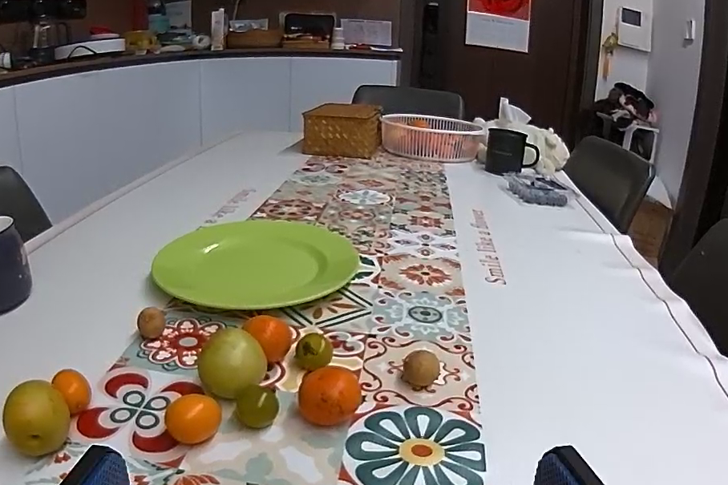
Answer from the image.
nearer the camera? the green plate or the woven box
The green plate.
open gripper how much for the oval orange @ column 326, row 392? Roughly is fine.
41 mm.
Can you tell how far the oval orange @ column 326, row 392 is from the camera? Roughly is fine.
313 mm.
Next, the distance between the green plate @ column 242, row 265 and the oval orange @ column 326, row 392. Roughly is fine.
265 mm.
